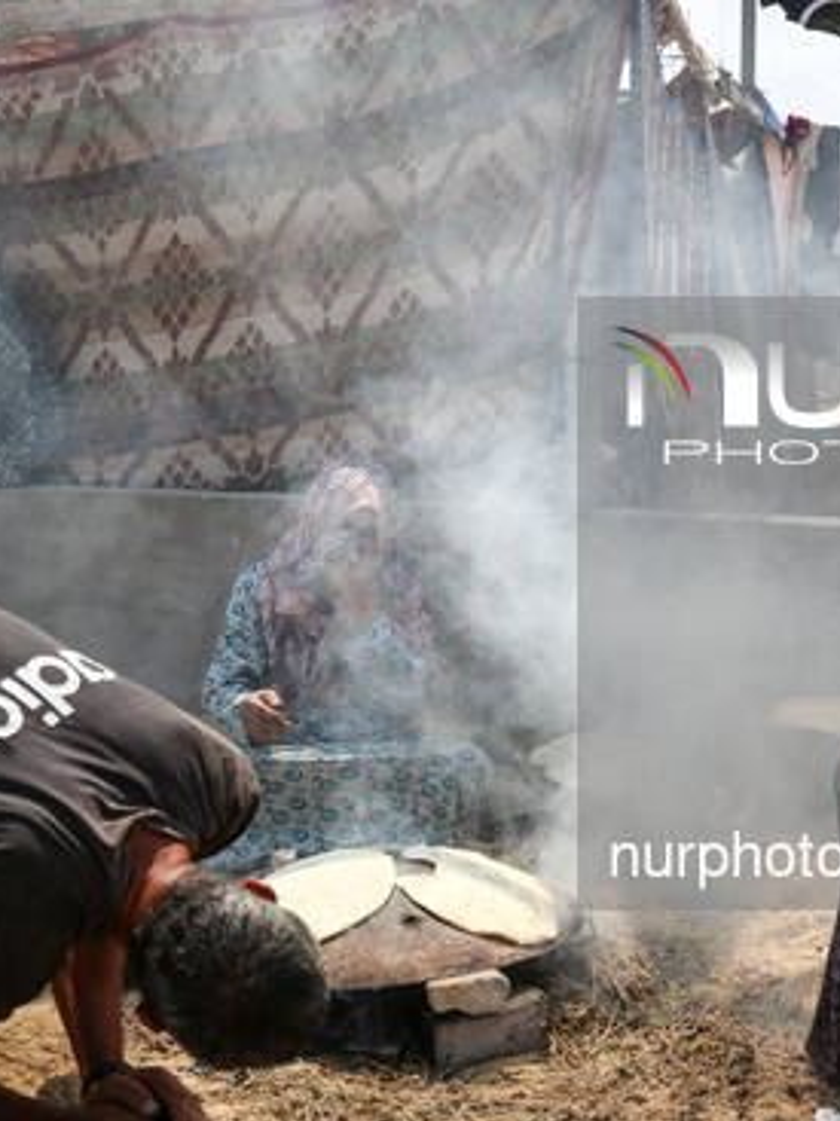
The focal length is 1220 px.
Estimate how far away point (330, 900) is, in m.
3.38
